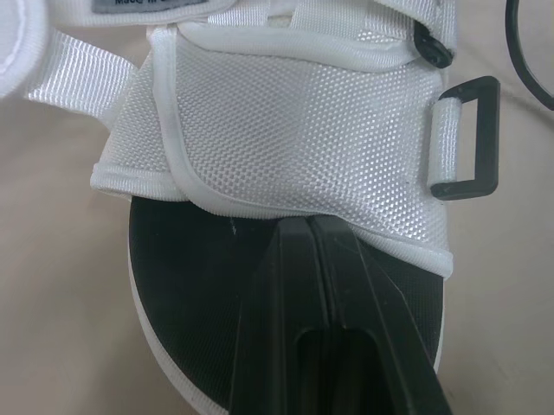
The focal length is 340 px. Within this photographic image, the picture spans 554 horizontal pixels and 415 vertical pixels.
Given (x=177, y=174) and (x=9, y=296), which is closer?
(x=177, y=174)

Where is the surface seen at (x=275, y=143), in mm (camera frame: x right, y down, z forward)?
(-1, -18, 94)

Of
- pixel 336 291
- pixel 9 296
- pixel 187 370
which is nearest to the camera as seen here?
pixel 336 291

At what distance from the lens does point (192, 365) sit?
8.5 cm

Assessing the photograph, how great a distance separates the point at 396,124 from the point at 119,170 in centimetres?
8.1

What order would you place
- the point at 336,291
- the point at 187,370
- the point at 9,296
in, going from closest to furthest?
the point at 336,291
the point at 187,370
the point at 9,296

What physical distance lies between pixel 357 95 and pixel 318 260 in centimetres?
5.2

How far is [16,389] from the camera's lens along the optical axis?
10.8 centimetres

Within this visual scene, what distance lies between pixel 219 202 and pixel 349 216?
3.5cm

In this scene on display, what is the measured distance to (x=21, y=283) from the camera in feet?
0.418

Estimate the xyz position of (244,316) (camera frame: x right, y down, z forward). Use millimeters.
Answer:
(-6, 19, 60)

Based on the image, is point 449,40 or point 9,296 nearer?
point 449,40

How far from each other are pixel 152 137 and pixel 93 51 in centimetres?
4.5

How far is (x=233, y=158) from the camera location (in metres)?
0.095

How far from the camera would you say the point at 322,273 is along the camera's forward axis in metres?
0.063

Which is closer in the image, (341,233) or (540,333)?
(341,233)

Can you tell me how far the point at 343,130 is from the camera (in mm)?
93

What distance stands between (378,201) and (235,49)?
60mm

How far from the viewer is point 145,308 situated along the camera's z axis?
91mm

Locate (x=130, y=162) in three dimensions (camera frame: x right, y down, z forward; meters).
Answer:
(-0.043, -0.013, 0.098)

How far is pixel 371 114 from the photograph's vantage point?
0.096 m

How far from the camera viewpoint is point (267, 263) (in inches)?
2.71

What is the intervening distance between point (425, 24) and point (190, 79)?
69 mm
